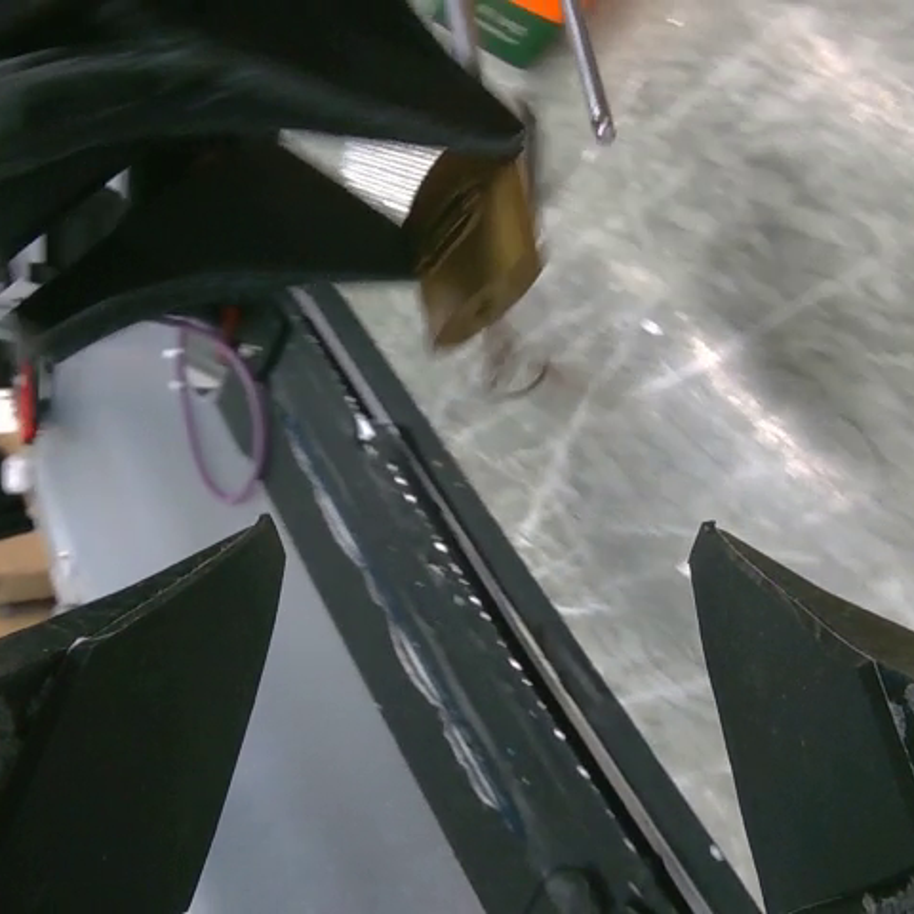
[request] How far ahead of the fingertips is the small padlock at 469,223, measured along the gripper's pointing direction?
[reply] 10 cm ahead.
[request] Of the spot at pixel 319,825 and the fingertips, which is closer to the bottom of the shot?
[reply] The spot at pixel 319,825 is closer to the bottom edge than the fingertips.
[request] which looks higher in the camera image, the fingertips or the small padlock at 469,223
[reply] In the camera image, the small padlock at 469,223 appears higher than the fingertips.
